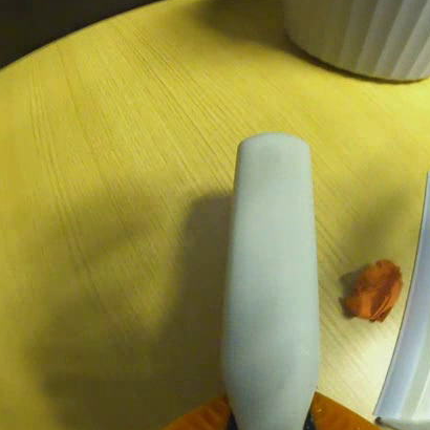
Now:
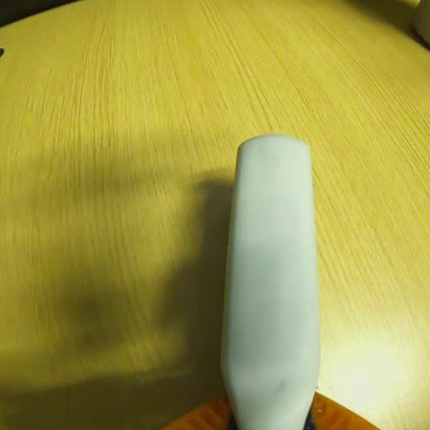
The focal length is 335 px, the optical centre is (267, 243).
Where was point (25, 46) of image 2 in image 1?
out of view
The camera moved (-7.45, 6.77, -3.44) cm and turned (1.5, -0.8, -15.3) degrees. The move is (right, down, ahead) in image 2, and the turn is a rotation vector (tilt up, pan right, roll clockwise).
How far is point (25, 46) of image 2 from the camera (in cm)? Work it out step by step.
Same point in image 1: out of view, so can't triangulate
Depth by eye ≈ 21.5 cm
